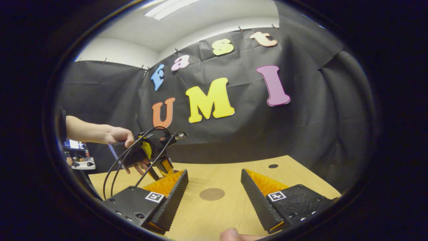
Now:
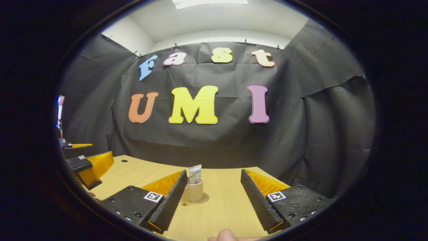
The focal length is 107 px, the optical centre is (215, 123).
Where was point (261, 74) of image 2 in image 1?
[267, 54]
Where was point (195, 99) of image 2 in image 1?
[208, 94]
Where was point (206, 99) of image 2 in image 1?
[218, 92]
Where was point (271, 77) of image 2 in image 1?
[278, 55]
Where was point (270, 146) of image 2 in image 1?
[297, 130]
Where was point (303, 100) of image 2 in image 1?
[321, 72]
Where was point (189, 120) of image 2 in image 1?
[207, 116]
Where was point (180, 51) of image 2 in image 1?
[183, 54]
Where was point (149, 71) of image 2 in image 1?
[162, 79]
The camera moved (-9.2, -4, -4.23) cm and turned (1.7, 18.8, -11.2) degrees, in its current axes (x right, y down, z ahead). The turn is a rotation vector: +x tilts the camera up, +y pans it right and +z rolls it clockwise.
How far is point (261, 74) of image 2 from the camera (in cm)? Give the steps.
Same point in image 1: (267, 54)
Lens distortion: too large to triangulate
Depth by eye ≈ 72.6 cm
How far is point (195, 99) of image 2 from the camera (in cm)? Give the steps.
Same point in image 1: (208, 94)
Lens distortion: too large to triangulate
Depth by eye ≈ 73.4 cm
